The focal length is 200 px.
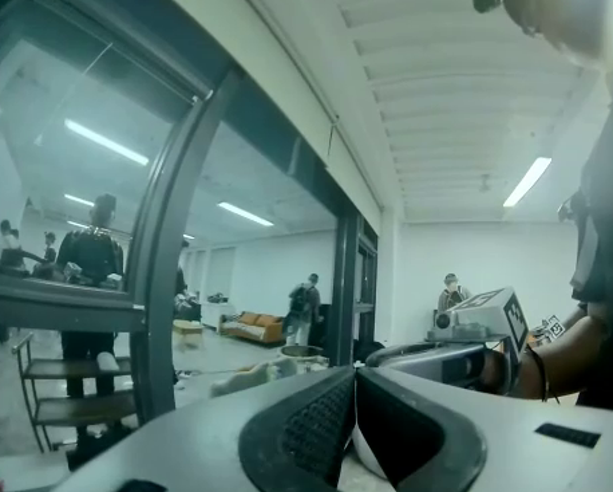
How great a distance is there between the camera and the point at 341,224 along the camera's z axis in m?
2.201

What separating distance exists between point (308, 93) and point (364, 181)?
1301mm

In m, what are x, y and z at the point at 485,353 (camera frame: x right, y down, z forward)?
(0.160, 0.096, 0.123)

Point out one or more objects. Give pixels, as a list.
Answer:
- slipper [367, 452]

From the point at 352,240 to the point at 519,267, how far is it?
10.282 feet

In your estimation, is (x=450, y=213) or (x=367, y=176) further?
(x=450, y=213)

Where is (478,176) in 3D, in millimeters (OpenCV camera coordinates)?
(2260, -1038, 2097)

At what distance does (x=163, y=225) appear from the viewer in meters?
0.575

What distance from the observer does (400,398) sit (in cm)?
6.1

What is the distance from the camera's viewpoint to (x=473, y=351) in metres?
0.121

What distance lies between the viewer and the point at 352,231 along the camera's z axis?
7.110 feet

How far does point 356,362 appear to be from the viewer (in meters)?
1.935

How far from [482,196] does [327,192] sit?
2.580 metres

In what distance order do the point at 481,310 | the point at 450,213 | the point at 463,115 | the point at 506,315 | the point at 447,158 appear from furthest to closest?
the point at 450,213 → the point at 447,158 → the point at 463,115 → the point at 481,310 → the point at 506,315

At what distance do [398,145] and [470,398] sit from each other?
2577 mm

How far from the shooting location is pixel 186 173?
0.639 meters

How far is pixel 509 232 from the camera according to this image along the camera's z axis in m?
2.533

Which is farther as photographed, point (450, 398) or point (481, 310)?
point (481, 310)
